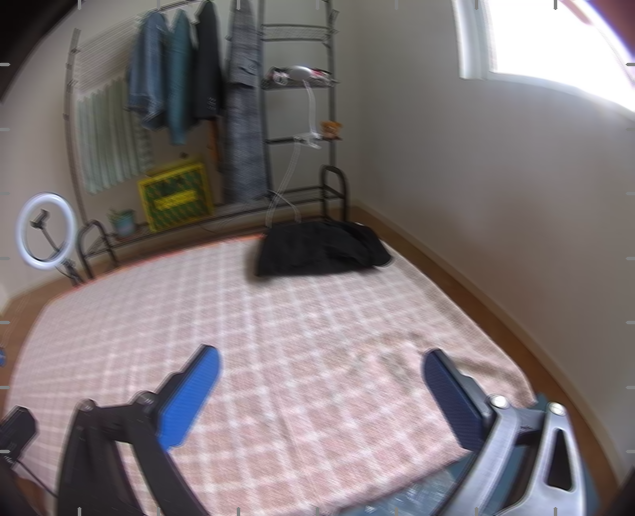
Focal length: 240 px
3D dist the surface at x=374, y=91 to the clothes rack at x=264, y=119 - 79.5cm
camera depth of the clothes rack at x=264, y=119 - 99.1cm
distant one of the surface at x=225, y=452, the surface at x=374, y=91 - The surface at x=374, y=91
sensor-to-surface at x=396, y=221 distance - 145.3cm
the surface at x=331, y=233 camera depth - 60.3cm
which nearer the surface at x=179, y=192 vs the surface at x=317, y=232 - The surface at x=317, y=232
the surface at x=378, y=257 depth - 54.2cm
